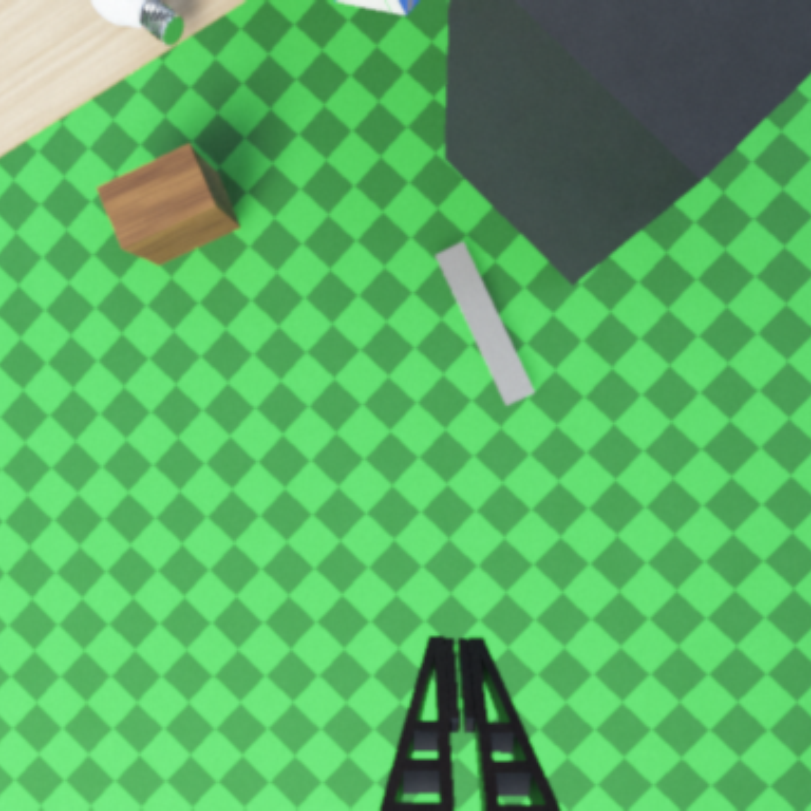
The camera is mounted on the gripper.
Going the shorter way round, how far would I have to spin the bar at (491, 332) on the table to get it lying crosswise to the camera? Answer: about 65 degrees
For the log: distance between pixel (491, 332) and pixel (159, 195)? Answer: about 5.9 inches
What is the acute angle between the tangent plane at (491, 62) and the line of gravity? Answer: about 0 degrees
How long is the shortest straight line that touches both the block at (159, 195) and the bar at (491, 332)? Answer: about 3.5 inches
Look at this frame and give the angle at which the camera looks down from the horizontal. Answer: about 87 degrees
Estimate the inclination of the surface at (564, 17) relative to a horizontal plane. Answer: about 0 degrees
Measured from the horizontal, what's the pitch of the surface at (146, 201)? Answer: about 0 degrees
